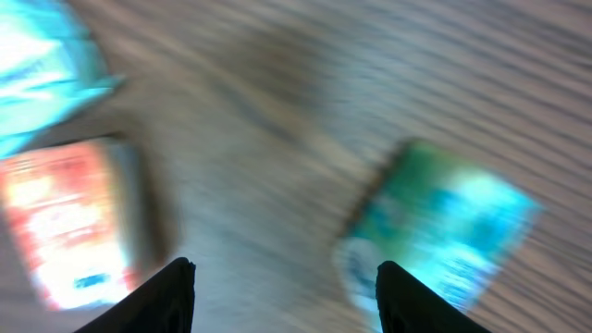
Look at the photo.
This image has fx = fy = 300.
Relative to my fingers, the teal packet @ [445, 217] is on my right.
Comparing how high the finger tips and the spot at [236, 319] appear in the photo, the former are higher.
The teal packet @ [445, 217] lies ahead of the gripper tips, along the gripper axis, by 0.059 m.
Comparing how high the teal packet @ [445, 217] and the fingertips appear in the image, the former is higher.
